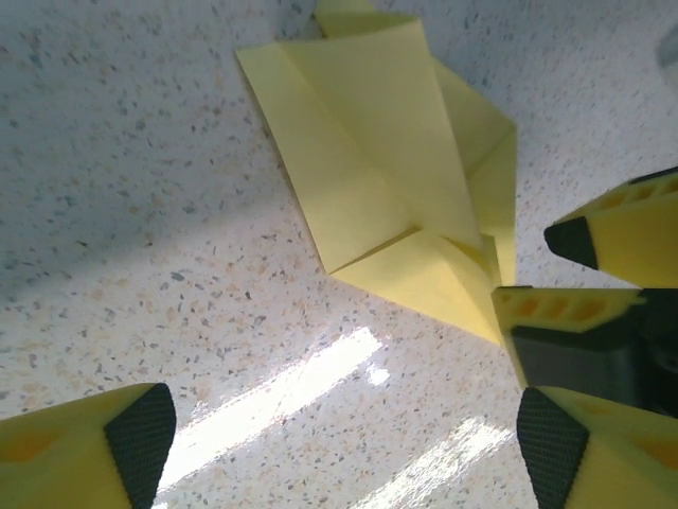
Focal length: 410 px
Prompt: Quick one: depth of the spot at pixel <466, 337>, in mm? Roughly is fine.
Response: 233

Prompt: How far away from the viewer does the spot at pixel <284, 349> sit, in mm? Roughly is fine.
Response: 183

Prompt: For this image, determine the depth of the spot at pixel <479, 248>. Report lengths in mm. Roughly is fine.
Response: 192

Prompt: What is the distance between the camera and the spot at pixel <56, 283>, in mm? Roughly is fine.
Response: 143

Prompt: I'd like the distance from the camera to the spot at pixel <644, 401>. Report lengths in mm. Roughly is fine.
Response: 112

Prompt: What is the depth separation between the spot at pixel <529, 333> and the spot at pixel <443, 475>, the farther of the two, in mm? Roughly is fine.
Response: 101

